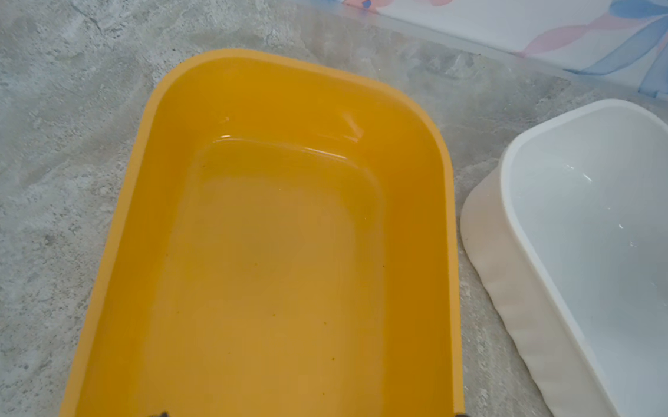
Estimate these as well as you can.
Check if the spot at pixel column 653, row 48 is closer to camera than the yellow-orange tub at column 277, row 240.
No.
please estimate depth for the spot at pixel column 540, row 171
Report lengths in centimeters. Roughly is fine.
32 centimeters.
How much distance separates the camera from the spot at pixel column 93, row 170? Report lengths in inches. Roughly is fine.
9 inches.
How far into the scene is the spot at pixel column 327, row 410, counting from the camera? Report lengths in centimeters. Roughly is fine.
22 centimeters.
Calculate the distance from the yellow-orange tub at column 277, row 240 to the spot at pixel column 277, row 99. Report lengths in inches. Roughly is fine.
3 inches.
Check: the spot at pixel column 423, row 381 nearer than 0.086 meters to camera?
No.
